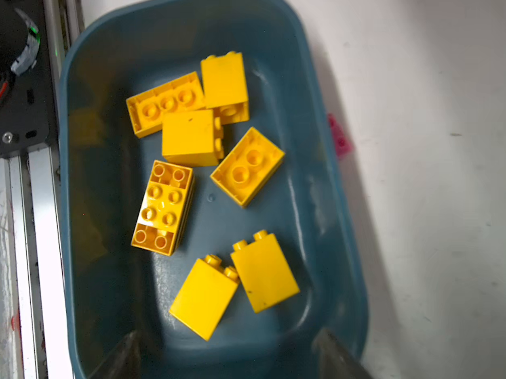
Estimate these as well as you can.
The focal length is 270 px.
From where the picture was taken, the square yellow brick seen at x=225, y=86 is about 0.21 m away.
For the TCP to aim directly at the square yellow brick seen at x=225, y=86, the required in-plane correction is 0.00 m to the left and 0.06 m up.
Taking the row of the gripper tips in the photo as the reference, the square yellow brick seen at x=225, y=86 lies above it.
